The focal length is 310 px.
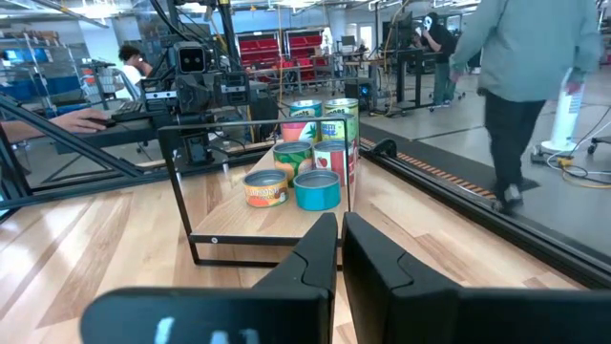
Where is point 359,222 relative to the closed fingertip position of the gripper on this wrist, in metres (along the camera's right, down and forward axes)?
(0.004, -0.004, -0.016)

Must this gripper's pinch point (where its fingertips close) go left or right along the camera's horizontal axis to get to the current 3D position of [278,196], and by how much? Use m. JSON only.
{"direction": "left", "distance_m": 0.057}

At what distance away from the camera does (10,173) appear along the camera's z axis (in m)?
0.61

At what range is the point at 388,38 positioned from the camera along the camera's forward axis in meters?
3.67

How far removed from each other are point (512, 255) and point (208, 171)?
604mm

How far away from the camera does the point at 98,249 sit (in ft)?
1.49

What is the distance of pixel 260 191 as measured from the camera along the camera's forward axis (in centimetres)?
43.1

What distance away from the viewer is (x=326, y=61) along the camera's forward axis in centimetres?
363.8

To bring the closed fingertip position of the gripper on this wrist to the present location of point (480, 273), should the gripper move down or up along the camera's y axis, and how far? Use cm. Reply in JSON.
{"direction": "down", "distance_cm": 9.2}

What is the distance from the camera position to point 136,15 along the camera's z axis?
114.11 inches

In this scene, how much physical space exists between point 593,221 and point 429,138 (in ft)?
5.31

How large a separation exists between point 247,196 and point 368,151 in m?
0.35

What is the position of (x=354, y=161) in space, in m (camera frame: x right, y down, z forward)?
(0.076, -0.020, 0.528)

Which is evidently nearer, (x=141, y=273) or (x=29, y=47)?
(x=141, y=273)

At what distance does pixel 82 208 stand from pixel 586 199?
2.80 meters

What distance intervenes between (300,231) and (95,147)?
1.808ft

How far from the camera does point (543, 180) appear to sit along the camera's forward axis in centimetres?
239.7

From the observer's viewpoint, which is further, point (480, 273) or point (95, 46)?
point (95, 46)

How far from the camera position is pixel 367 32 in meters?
3.68

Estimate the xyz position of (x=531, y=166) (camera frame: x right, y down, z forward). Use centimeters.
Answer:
(193.8, -6.0, 267.5)

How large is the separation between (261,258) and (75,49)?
3570 mm

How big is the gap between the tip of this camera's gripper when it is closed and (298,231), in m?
0.26

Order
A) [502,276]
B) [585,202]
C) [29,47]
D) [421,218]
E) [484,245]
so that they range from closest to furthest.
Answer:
[502,276], [484,245], [421,218], [585,202], [29,47]

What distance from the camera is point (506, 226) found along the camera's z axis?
1.262 feet

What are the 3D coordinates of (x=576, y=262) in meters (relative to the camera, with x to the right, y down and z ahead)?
(0.279, 0.093, 0.319)

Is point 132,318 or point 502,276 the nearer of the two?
point 132,318

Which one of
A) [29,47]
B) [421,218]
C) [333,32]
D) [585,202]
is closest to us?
[421,218]
